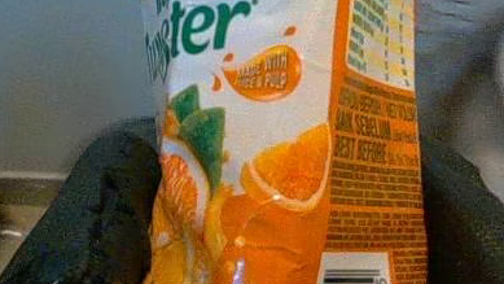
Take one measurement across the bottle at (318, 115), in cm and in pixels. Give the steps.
Physical size ≈ 3.7 cm
Edge pixels: (157, 115), (415, 115)
Apparent size = 415 - 157 = 258 px
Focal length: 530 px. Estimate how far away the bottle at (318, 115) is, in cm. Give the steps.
Distance from the camera = focal length * physical size / apparent size = 530 * 3.7 / 258 = 7.6 cm
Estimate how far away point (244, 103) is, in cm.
6.7
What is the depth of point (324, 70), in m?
0.067
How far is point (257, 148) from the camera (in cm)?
6.6
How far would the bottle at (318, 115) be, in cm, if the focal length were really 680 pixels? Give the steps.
Distance from the camera = focal length * physical size / apparent size = 680 * 3.7 / 258 = 9.8 cm
